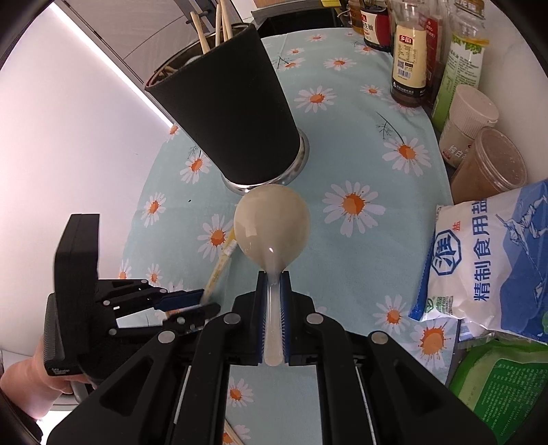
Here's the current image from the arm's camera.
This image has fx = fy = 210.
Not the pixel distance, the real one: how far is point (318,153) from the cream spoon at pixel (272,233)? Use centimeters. 16.6
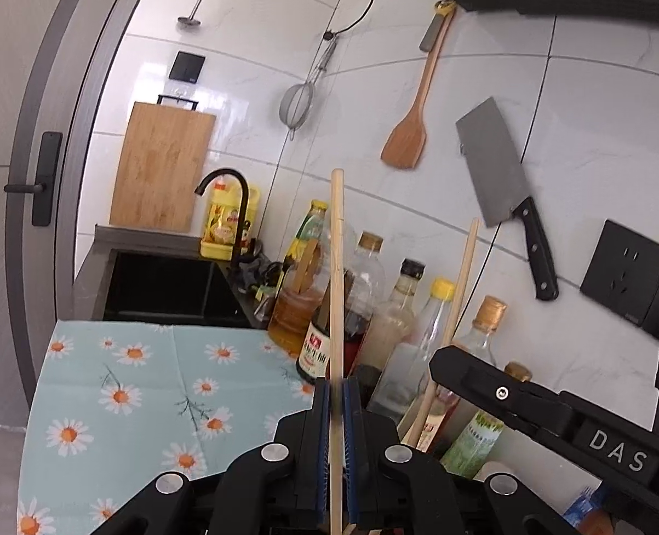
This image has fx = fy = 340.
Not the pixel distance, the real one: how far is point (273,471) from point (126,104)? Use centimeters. 102.5
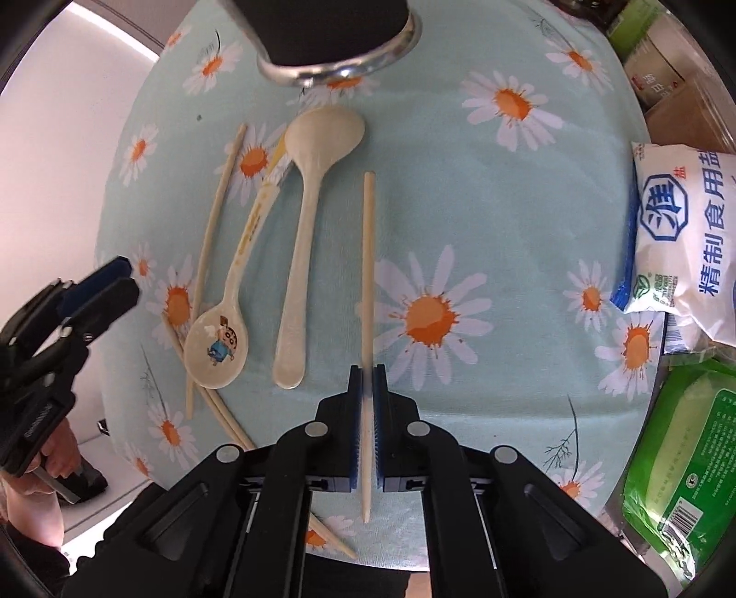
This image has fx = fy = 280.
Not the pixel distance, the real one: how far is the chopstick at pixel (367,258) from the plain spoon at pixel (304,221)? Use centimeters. 3.6
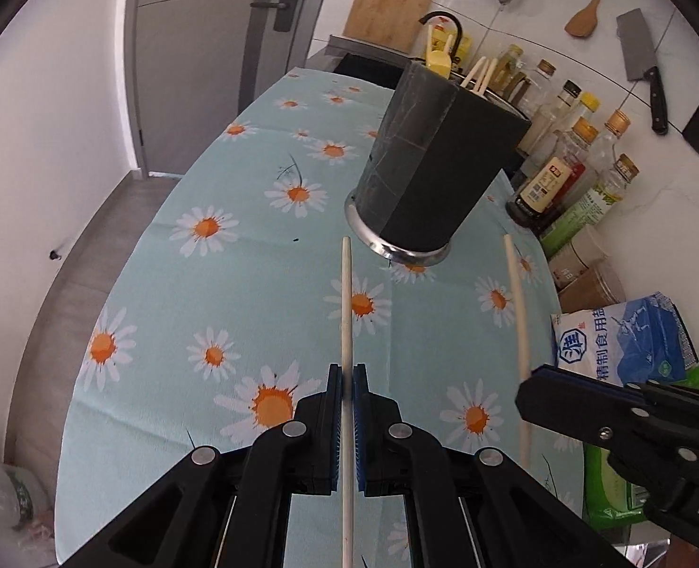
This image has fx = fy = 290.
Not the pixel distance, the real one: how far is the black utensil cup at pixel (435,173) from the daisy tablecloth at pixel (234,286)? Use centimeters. 17.2
